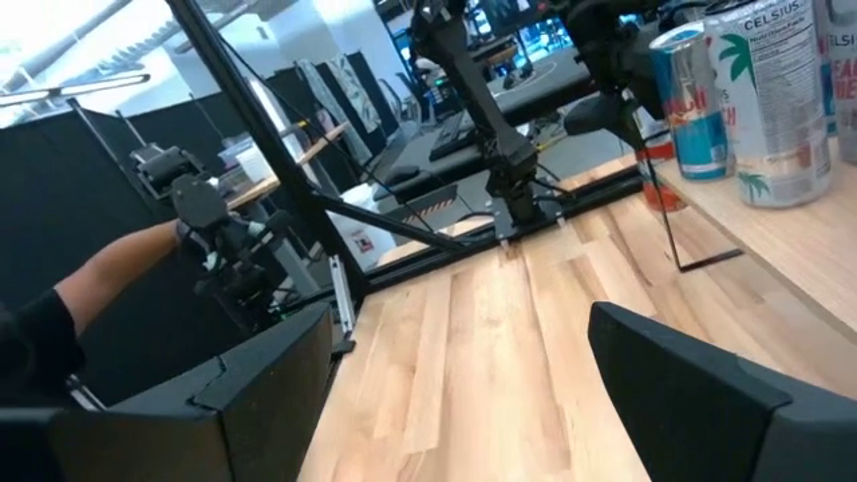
required lateral move for the white can near (785, 99): Right
approach-axis distance from fingertips to the white can near (785, 99): 8.1in
the white can near (785, 99) above/below tool axis (wrist cam): Up 1.8in
